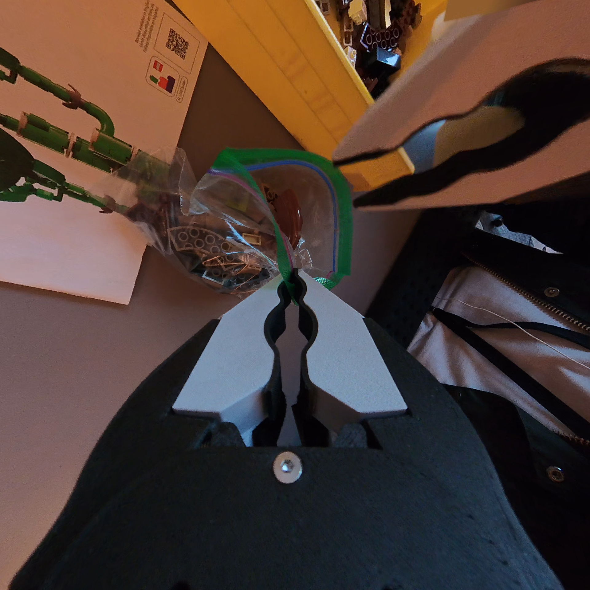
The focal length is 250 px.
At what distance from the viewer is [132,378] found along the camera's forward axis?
0.203 meters

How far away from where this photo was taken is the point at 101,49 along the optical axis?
0.147 m

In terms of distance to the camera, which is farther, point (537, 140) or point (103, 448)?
point (537, 140)

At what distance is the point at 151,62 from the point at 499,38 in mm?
190

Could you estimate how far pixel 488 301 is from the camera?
0.324m

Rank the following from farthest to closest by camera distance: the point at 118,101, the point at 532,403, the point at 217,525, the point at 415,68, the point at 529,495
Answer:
the point at 532,403
the point at 529,495
the point at 118,101
the point at 415,68
the point at 217,525

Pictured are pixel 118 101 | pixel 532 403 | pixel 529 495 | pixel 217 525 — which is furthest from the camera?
pixel 532 403

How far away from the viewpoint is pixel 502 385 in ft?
0.916

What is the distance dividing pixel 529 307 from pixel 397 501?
35.9 centimetres

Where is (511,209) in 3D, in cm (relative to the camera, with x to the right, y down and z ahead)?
(30.1, -12.0, 34.5)

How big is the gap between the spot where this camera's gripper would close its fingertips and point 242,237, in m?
0.043

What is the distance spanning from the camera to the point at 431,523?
4.3 centimetres

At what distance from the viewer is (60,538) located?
0.045 m

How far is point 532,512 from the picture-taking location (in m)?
0.222

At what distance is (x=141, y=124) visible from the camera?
6.48 inches

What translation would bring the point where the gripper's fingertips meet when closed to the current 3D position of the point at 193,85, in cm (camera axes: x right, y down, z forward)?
(-7.0, -13.2, 2.0)

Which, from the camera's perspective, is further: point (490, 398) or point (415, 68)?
point (490, 398)

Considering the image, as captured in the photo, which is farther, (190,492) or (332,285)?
(332,285)

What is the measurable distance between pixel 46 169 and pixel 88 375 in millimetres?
141

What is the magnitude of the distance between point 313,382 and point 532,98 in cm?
14.2

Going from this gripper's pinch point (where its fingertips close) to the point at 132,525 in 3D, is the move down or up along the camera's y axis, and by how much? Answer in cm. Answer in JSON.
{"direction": "down", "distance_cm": 5.4}

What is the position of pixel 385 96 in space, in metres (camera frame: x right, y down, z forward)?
(0.034, -0.075, 0.094)

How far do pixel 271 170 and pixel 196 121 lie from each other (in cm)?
8.0

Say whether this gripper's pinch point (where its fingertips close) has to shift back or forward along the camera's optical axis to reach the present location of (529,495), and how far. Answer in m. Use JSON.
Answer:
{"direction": "forward", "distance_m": 0.073}

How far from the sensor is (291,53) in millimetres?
130

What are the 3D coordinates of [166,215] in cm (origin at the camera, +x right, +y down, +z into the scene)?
(-7.7, -4.8, 14.8)

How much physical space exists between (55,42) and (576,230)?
50.6 cm
